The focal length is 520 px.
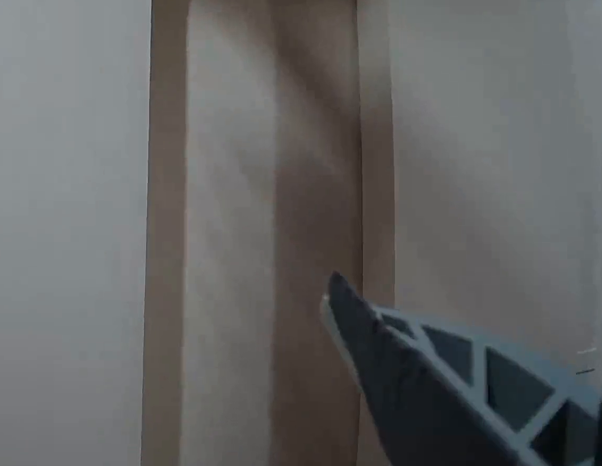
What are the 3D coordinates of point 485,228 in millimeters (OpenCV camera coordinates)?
(627, -12, 1892)

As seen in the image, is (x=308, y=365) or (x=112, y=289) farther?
(x=308, y=365)

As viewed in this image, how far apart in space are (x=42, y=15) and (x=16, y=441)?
1170 millimetres

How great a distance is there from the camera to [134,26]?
1340 millimetres

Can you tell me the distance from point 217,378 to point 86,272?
599 millimetres

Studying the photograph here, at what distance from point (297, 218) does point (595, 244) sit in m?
1.446

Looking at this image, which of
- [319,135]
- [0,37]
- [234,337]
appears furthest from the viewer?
[319,135]

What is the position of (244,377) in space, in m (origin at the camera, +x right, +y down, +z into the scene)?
(-0.170, 0.475, 1.730)

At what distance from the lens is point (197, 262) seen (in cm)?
164.5

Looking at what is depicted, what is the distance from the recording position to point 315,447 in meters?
1.852

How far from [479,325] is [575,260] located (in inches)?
20.69

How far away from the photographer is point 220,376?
169.2cm

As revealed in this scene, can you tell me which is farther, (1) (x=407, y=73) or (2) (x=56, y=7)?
(1) (x=407, y=73)

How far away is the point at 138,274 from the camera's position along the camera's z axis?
137.7 cm

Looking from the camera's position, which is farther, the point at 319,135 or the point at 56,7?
the point at 319,135

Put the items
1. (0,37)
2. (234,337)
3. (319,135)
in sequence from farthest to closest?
1. (319,135)
2. (234,337)
3. (0,37)

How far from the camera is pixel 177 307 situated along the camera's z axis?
5.317ft

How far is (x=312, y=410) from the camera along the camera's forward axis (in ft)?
6.044

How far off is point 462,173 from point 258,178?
68.1cm

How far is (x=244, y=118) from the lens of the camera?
5.583ft

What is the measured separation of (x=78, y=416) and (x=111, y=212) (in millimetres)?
560

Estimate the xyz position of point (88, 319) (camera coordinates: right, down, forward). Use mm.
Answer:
(-551, 248, 1322)

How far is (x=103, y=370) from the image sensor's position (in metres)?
1.347
